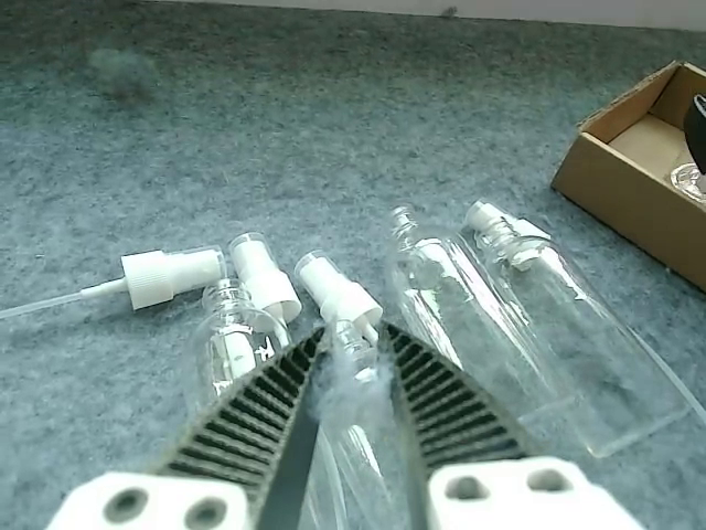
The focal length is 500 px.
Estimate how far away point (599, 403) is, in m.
0.222
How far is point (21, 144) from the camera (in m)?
0.270
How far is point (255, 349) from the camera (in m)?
0.182
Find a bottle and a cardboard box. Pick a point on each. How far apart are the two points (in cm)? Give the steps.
Bottle: at (629, 396), depth ~ 22.6 cm
Cardboard box: at (651, 209), depth ~ 27.2 cm
Offset across the image ~ 9.7 cm
Depth offset = 27.2 - 22.6 = 4.6 cm
Distance = sqrt(offset across the image**2 + depth offset**2) = sqrt(9.7**2 + 4.6**2) = 10.7 cm
